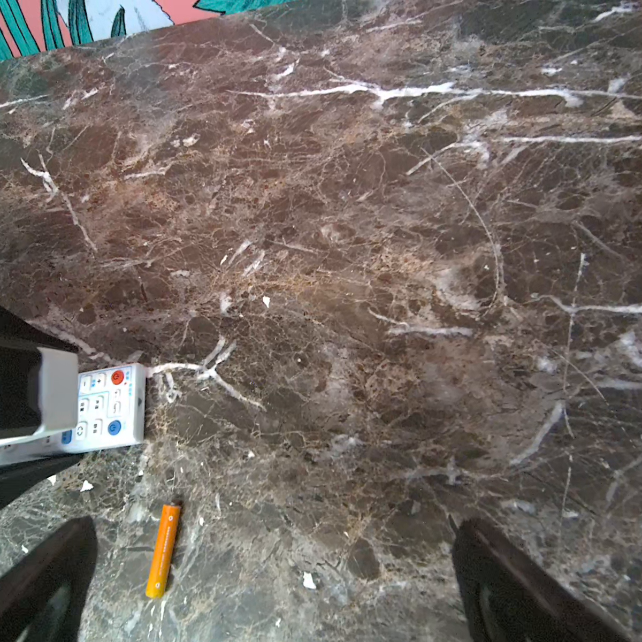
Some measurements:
In a y-up frame laid over the photo, is the y component of the offset vector from the orange battery at [171, 511] toward the white remote control positive or negative?
Answer: positive
Suppose the white remote control was the goal and the gripper had been traveling to the right as the camera sees it. Has it overshot or stopped short?
Answer: overshot
The white remote control would end up on which side, right or left, if the picture were turned through 360°?
Answer: left
